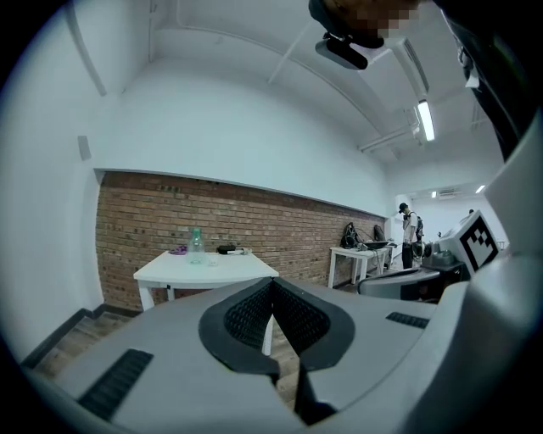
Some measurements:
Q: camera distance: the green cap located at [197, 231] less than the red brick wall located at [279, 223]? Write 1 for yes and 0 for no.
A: 1
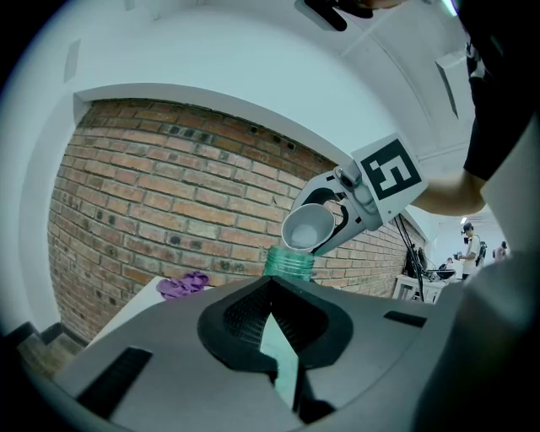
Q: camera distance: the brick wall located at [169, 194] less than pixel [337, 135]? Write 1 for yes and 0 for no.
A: 1
